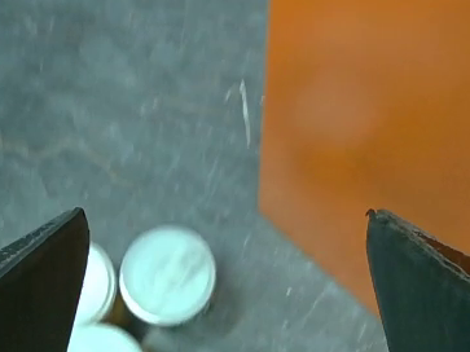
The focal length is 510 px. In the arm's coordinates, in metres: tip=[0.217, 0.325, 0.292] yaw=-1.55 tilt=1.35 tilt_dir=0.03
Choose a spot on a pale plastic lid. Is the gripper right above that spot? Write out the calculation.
Pale plastic lid: at (167, 271)
Going straight down, the gripper lands at: (242, 349)
Error right in the image: about -0.051 m
Error up in the image: about 0.044 m
Image right, in the arm's axes = (cos(yaw), sin(yaw)) = (cos(-1.55), sin(-1.55)) = (0.021, -1.000)
Image up, in the arm's axes = (-sin(yaw), cos(yaw)) = (1.000, 0.021)
Move = error right * image right + error up * image up = -0.051 * (0.021, -1.000) + 0.044 * (1.000, 0.021) = (0.043, 0.052) m
New position = tip + move = (0.217, 0.325) + (0.043, 0.052) = (0.260, 0.377) m
Distance to move = sqrt(0.043^2 + 0.052^2) = 0.067 m
Lined up (within 0.02 m)? 0.067 >= 0.02, so no
